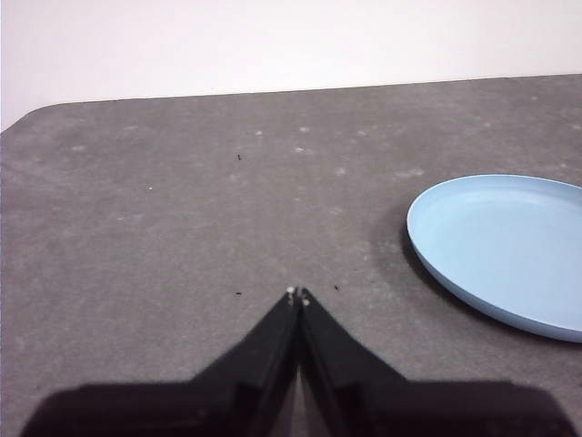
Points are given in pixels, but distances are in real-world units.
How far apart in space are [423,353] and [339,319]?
5.7cm

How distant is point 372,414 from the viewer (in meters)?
0.052

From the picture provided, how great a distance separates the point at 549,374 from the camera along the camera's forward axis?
0.242 metres

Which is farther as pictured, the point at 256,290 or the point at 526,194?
the point at 526,194

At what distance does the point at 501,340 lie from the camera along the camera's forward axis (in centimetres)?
26.3

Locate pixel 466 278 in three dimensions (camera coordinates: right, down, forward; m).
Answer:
(0.126, 0.044, 0.309)

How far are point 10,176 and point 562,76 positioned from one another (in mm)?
907

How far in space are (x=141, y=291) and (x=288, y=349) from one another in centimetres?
23.2

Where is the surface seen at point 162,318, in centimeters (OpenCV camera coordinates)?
(-9.3, 6.8, 28.3)

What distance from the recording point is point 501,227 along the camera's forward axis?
0.362 meters

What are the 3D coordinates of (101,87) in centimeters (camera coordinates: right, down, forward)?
(-32.9, -22.0, 69.5)

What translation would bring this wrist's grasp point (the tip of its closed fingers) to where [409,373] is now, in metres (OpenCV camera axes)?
(0.066, 0.064, 0.111)

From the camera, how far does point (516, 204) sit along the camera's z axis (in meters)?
0.388

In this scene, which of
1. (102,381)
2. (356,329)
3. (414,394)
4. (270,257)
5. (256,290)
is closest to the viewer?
(414,394)

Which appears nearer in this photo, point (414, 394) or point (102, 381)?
point (414, 394)

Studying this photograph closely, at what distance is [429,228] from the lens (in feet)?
1.168

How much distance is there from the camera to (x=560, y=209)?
37.6 cm

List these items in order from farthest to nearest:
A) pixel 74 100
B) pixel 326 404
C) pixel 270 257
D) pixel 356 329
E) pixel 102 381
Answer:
pixel 74 100 → pixel 270 257 → pixel 356 329 → pixel 102 381 → pixel 326 404

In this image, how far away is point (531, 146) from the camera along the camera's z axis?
51.6 cm

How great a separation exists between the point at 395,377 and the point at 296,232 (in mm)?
288

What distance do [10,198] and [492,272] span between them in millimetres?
460

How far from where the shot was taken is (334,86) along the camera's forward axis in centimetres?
74.6

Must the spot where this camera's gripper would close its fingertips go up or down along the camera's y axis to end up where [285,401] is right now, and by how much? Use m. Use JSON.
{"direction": "down", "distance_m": 0.018}

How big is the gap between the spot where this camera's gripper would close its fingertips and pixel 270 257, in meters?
0.207

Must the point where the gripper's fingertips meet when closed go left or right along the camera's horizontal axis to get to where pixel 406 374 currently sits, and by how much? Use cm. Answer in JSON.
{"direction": "right", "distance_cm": 6.4}

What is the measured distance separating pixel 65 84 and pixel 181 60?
7.65 inches

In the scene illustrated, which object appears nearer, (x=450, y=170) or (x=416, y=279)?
(x=416, y=279)
